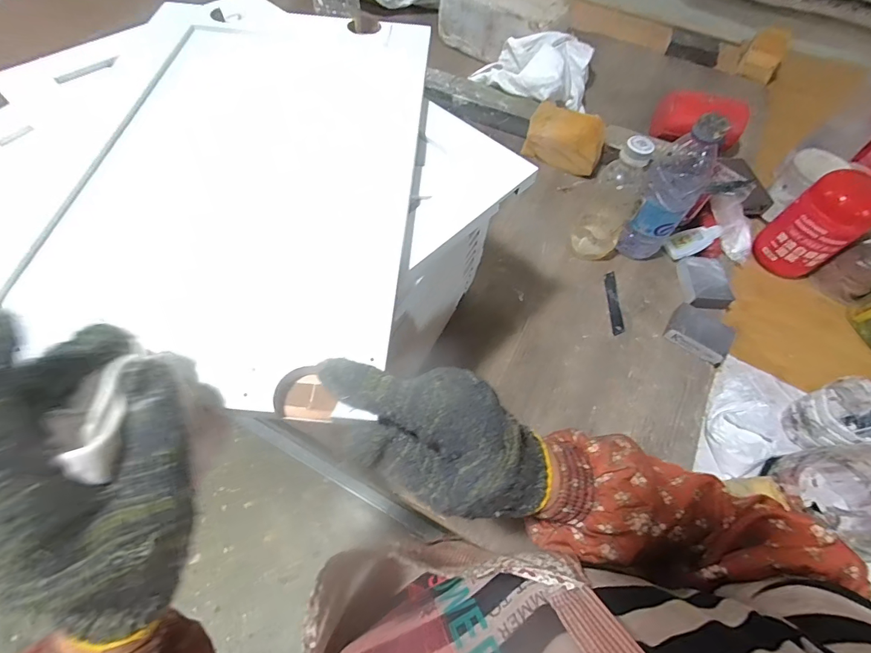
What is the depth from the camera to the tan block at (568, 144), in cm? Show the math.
Edge pixels: (527, 128), (602, 150)
Real size across the view ≈ 12.2 cm
Size in pixels = √((602 − 527)² + (150 − 128)²) = 78 px
Focal length ≈ 410 px
Distance from the camera = focal length × real size / size in pixels = 410 × 12.2 / 78 = 64.1 cm
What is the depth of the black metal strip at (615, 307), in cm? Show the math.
Edge pixels: (608, 272), (619, 335)
Real size across the view ≈ 8.4 cm
Size in pixels = √((619 − 608)² + (335 − 272)²) = 64 px
Distance from the camera = focal length × real size / size in pixels = 410 × 8.4 / 64 = 53.8 cm
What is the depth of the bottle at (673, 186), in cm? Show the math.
Edge pixels: (711, 113), (637, 259)
Real size across the view ≈ 20.2 cm
Size in pixels = √((711 − 637)² + (259 − 113)²) = 164 px
Distance from the camera = focal length × real size / size in pixels = 410 × 20.2 / 164 = 50.5 cm
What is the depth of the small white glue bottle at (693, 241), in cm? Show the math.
Edge pixels: (665, 250), (722, 231)
Real size across the view ≈ 8.5 cm
Size in pixels = √((722 − 665)² + (250 − 231)²) = 60 px
Distance from the camera = focal length × real size / size in pixels = 410 × 8.5 / 60 = 58.1 cm
